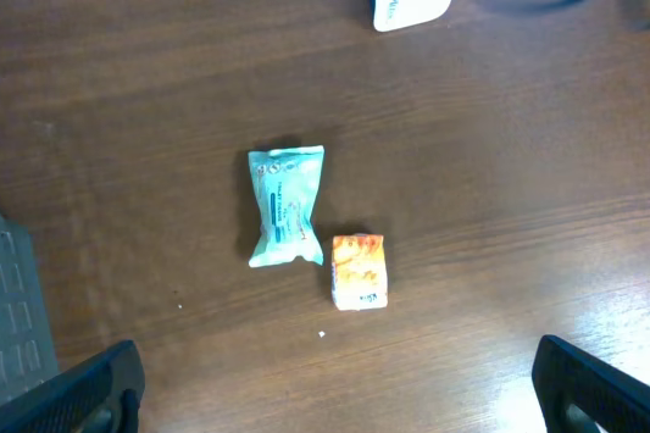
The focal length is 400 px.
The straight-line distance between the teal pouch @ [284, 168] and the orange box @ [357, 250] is 11 cm.
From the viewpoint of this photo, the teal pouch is 39 cm away.
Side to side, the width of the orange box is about 5 cm.
